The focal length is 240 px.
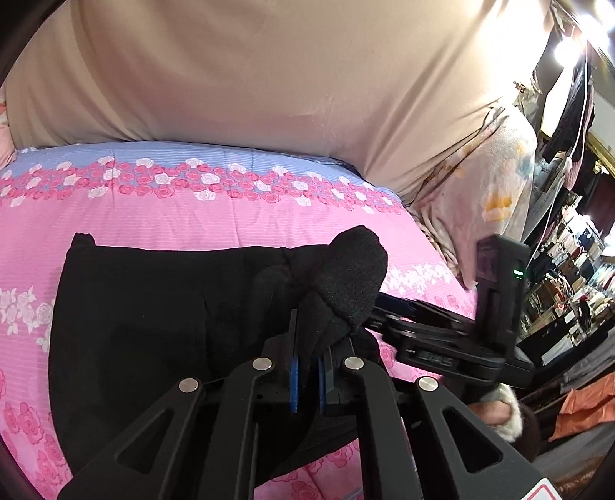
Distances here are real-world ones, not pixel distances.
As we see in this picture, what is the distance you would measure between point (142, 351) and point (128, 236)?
19.6 centimetres

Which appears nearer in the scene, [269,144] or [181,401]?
[181,401]

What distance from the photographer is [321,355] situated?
8.6 cm

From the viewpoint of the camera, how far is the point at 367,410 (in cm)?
5.4

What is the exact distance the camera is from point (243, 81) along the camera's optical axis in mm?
330

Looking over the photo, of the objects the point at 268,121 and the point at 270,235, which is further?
the point at 268,121

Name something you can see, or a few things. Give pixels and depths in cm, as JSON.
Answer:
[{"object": "floral blanket", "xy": [492, 185], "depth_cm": 51.8}, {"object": "beige cloth", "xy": [269, 77], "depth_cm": 33.9}, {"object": "pink floral bed sheet", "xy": [192, 219], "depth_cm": 32.0}]

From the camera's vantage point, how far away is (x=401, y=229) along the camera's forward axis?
1.964 ft

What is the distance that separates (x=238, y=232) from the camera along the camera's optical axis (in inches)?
13.52

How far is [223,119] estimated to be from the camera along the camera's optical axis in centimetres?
40.5

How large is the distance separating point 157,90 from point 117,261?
1.162 ft

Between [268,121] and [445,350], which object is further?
[268,121]

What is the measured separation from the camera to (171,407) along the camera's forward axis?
0.168 feet

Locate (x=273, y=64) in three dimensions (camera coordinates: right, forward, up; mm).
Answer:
(-64, 317, 342)

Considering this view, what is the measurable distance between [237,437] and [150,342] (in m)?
0.129

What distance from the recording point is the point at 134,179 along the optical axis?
317 millimetres

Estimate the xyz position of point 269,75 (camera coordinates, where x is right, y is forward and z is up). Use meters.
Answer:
(-0.072, 0.334, 0.330)

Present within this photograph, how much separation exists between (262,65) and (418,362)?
0.470 meters
